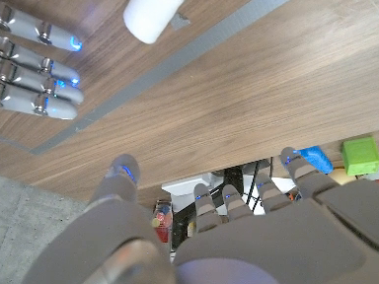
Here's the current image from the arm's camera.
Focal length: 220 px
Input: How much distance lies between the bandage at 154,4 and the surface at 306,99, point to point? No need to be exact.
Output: 0.22 m
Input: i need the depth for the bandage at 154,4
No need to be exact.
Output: 0.18 m
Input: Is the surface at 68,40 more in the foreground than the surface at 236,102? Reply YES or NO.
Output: YES
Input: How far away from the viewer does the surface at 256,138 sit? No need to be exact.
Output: 0.37 m
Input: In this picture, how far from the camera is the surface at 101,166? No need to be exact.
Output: 0.51 m
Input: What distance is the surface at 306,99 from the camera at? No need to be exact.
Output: 0.29 m
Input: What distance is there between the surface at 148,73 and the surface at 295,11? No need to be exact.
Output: 0.17 m
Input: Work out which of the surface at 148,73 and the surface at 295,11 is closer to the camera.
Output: the surface at 295,11
